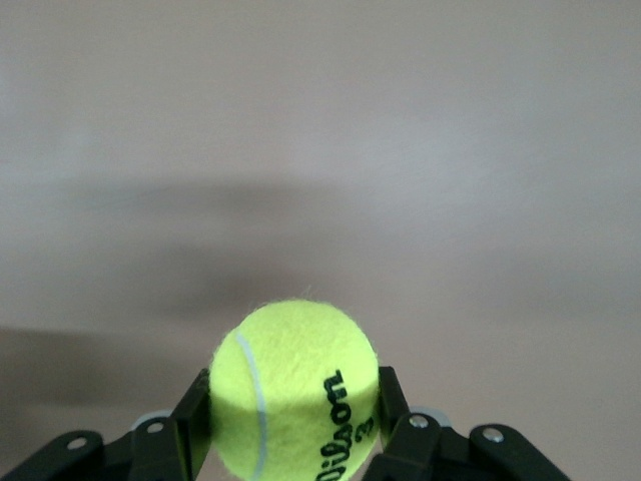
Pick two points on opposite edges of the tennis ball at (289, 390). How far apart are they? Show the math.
Physical size: about 5.7 cm
Endpoints: (210, 390), (378, 390)
Size in pixels = 378 - 210 = 168 px
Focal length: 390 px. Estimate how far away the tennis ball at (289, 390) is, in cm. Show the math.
Depth = focal length * physical size / size in pixels = 390 * 5.7 / 168 = 13.2 cm
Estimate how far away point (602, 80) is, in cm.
34.4
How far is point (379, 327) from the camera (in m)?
0.383
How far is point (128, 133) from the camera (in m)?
0.359
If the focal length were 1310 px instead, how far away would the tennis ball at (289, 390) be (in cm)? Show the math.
Depth = focal length * physical size / size in pixels = 1310 * 5.7 / 168 = 44.4 cm
